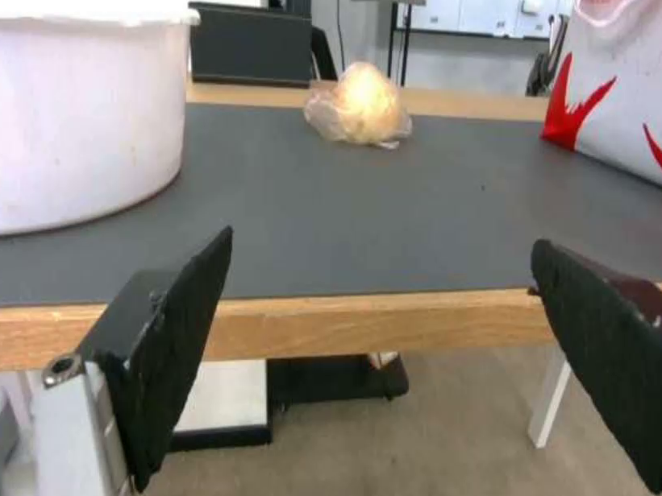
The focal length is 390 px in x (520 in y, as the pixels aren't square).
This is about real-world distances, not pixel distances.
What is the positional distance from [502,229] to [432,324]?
108 mm

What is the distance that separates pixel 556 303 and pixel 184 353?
104mm

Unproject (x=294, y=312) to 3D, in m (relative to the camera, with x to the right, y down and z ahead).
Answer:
(-0.019, 0.026, 0.211)

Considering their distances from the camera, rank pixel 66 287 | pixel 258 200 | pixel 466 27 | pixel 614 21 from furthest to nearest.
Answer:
pixel 466 27 > pixel 614 21 > pixel 258 200 > pixel 66 287

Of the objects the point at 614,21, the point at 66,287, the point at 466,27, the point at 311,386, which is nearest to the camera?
the point at 66,287

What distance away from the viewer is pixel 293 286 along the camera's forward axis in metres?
0.221

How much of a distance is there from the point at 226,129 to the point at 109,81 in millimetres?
224

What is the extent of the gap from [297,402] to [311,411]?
5.0 cm

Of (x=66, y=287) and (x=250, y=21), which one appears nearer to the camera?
(x=66, y=287)

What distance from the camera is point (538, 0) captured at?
2.825m

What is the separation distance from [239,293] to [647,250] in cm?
29.2

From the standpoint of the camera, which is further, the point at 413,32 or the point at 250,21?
the point at 413,32

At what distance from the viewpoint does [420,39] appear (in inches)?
116.44

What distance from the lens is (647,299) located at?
0.084 m

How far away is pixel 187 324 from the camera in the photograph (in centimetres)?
10.1

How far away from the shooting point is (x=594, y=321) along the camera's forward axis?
0.094 m

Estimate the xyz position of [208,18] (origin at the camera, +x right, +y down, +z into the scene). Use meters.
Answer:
(-0.198, -0.280, 0.643)

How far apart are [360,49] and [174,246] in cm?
294.4

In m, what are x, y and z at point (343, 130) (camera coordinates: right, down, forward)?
(0.015, -0.094, 0.416)

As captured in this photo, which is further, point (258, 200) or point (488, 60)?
point (488, 60)

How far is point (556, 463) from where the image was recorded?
112.6cm

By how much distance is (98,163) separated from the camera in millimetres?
238

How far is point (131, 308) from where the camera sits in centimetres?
9.0
